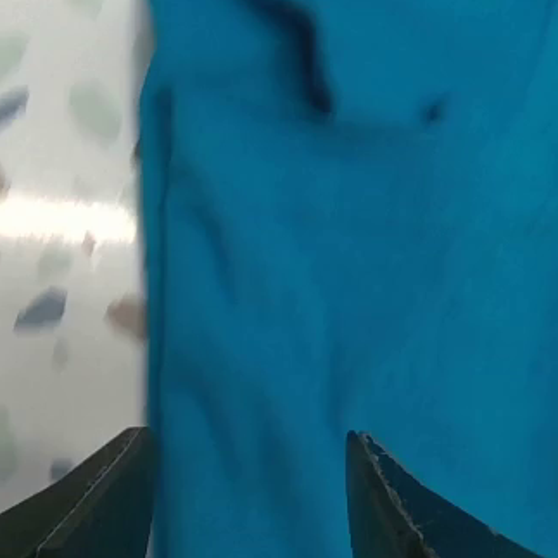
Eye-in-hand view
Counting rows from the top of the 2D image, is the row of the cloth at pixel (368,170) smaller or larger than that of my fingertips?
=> The row number is smaller for the cloth at pixel (368,170).
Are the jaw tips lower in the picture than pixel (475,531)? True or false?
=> False.
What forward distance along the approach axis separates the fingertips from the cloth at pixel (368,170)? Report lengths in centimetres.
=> It's 13.2 centimetres.
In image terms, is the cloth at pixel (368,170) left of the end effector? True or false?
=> False.
